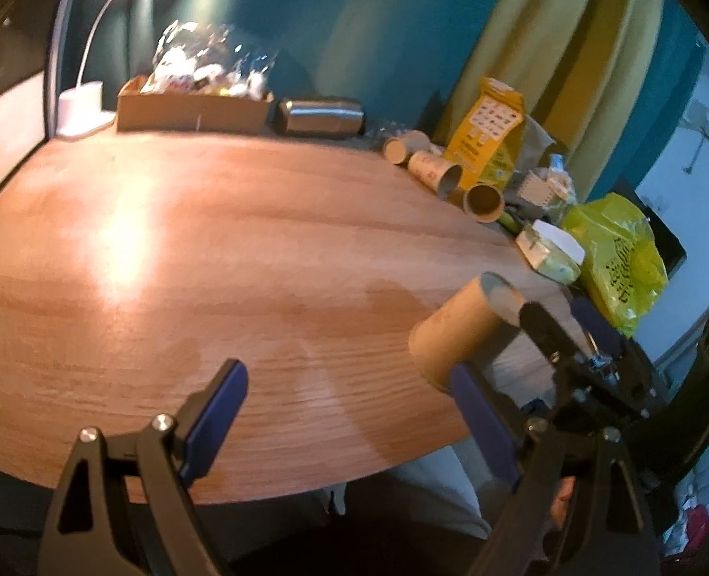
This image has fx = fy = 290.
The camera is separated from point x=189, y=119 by 13.4in.
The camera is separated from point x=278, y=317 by 8.3in.
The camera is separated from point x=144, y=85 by 10.3in.
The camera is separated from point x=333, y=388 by 7.5in.
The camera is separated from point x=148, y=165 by 10.5in.
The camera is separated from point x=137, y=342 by 5.9in.
